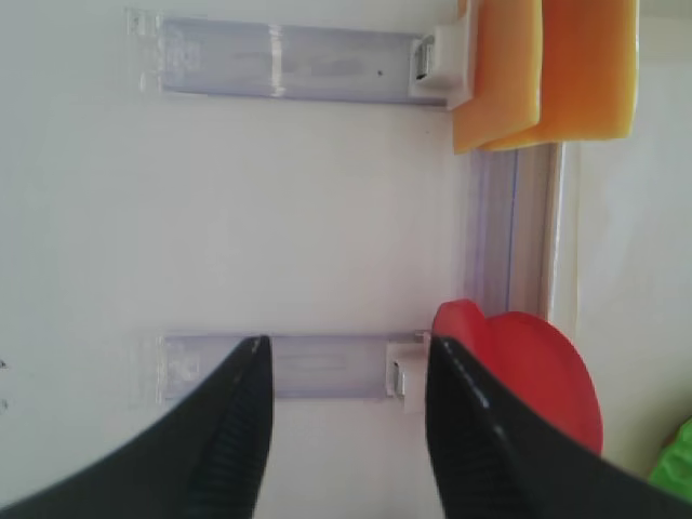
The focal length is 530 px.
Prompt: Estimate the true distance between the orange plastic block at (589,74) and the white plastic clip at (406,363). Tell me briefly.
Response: Roughly 6 in in a straight line.

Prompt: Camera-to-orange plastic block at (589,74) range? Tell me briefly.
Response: Roughly 7 in from the viewpoint.

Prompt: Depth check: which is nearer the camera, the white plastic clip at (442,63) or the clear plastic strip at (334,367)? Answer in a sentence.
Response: The white plastic clip is in front.

